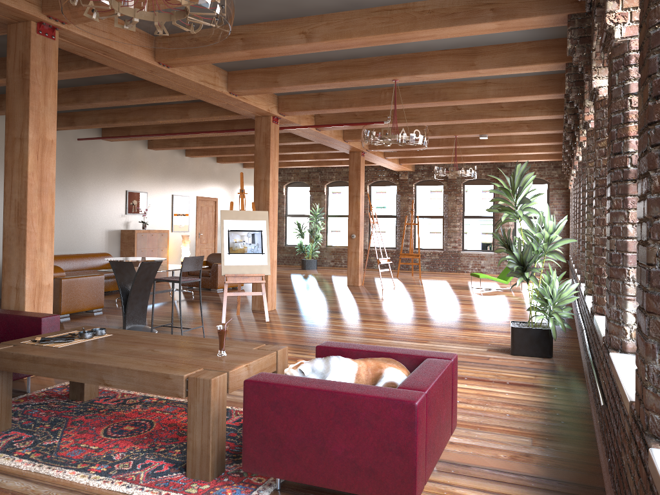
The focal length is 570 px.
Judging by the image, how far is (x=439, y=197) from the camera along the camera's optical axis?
17.4 metres

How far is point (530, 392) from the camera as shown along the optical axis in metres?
4.72

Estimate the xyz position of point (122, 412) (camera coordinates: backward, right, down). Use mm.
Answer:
(-4014, -1457, 1343)

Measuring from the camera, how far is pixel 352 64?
6.93 metres

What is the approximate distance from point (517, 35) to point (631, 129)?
327 centimetres

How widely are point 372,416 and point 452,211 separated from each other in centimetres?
1500

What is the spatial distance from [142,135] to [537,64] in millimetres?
7550

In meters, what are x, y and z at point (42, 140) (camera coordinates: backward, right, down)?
(-5.03, -2.53, -0.71)

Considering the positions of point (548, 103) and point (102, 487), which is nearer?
point (102, 487)

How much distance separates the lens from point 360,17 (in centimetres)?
535

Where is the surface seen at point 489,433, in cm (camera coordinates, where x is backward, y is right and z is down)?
(-377, 105, 140)

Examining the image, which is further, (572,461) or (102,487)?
(572,461)

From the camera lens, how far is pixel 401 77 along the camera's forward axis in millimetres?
6744

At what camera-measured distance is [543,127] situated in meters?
10.2

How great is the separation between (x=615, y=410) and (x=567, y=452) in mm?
845

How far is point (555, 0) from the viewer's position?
4.71 m

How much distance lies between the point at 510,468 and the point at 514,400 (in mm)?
1360

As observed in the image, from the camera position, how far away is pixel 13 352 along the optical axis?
348cm

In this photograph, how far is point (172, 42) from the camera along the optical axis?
315cm

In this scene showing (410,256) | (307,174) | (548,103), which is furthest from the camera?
(307,174)

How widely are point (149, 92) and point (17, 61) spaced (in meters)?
3.13

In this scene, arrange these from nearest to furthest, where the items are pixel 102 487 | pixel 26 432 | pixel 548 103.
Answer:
pixel 102 487 → pixel 26 432 → pixel 548 103

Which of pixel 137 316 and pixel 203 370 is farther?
pixel 137 316
